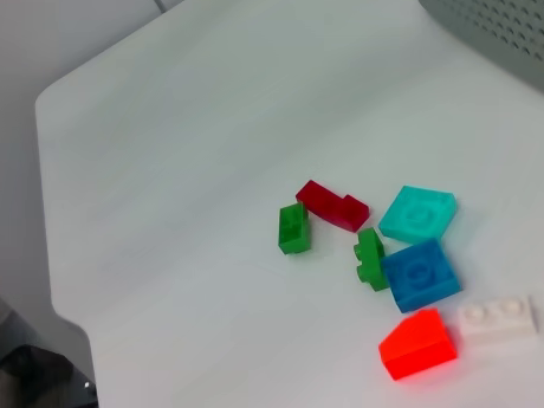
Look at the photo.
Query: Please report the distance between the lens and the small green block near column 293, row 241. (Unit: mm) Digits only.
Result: 421
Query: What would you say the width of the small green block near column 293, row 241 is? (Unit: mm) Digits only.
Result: 18
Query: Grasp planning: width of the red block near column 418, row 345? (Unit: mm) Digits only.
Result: 32
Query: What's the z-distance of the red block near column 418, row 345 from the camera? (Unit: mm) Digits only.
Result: 326
